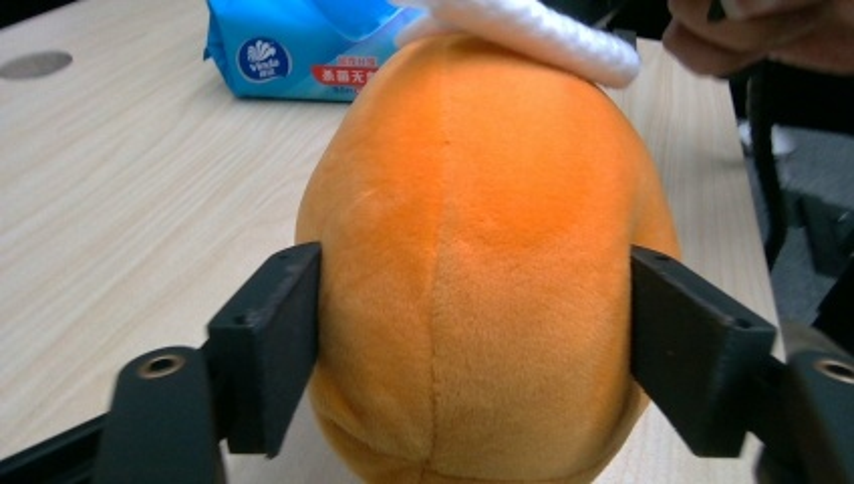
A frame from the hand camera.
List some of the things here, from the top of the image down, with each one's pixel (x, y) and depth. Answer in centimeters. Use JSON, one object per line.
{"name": "white rope", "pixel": [526, 27], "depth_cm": 10.0}
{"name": "blue wet wipes pack", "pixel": [272, 49], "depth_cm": 27.9}

